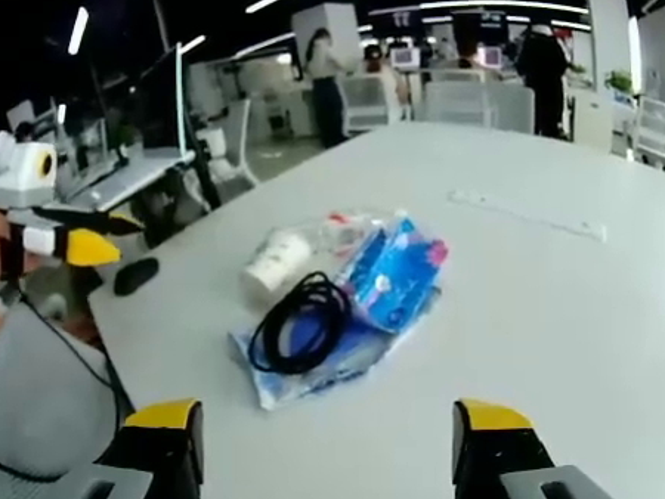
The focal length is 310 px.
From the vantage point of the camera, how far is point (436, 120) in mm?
1074

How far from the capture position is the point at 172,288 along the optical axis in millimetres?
445

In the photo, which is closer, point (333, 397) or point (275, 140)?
point (333, 397)

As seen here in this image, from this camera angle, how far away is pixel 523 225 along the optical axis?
42.8cm

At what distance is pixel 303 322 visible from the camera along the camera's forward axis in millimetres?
330

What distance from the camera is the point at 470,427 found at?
0.256 ft

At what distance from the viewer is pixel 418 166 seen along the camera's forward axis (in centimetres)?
69.5

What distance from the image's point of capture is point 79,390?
244mm

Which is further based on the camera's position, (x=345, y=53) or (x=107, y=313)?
(x=345, y=53)

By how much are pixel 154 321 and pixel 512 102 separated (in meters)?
1.206

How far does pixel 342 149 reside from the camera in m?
0.906

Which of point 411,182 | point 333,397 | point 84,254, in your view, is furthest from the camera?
point 411,182

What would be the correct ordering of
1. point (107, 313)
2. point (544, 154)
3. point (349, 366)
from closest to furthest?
point (349, 366), point (107, 313), point (544, 154)

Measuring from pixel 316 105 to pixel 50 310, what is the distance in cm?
344.3

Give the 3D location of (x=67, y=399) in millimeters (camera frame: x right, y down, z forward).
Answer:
(-289, 161, 219)

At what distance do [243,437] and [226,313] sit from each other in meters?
0.178

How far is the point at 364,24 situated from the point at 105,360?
4055mm

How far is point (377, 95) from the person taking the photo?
235.7 cm

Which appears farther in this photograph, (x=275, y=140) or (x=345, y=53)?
(x=275, y=140)

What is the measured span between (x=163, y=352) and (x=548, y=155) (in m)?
0.949

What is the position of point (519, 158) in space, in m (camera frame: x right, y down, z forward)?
(0.475, -0.235, 0.670)

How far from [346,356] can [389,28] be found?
376.8cm

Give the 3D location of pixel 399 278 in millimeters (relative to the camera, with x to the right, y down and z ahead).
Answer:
(73, 31, 336)
